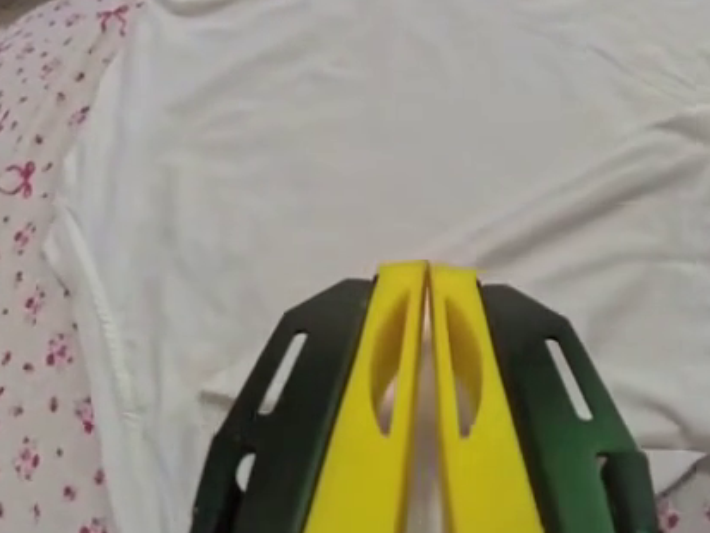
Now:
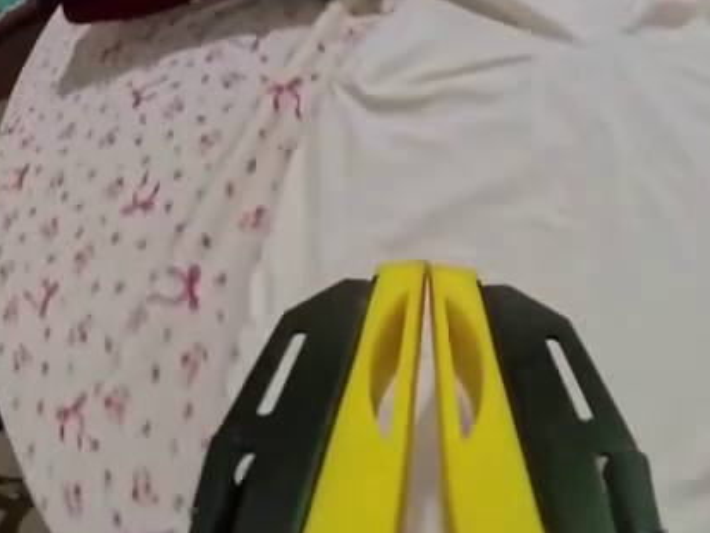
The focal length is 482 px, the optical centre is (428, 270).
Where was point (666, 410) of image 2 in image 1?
[437, 206]
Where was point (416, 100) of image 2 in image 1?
[219, 3]
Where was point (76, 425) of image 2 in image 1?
out of view
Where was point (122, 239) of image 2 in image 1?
out of view
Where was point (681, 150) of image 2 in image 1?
[458, 5]
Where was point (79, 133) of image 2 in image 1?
out of view
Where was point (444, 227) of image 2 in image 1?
[230, 88]
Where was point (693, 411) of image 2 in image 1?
[467, 205]
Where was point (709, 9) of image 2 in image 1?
out of view
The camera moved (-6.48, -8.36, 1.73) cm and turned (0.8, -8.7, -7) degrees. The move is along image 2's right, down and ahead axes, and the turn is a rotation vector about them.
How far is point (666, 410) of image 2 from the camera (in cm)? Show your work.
In image 1: (437, 206)
Lens distortion: too large to triangulate
Depth ≈ 19.1 cm
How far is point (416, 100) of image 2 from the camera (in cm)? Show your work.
In image 1: (219, 3)
Lens distortion: too large to triangulate
Depth ≈ 27.0 cm
